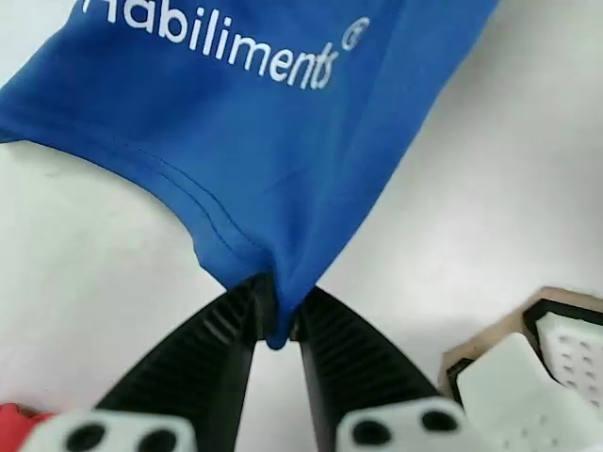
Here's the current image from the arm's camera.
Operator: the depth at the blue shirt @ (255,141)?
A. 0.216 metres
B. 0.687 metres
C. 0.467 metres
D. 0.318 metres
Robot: A. 0.216 metres
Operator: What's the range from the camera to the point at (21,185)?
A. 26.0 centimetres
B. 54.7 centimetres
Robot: A. 26.0 centimetres
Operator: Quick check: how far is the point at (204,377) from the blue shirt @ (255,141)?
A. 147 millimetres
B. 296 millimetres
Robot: A. 147 millimetres
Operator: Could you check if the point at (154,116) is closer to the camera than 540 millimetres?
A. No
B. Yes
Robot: B. Yes
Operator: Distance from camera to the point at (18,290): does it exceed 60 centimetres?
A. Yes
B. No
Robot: B. No
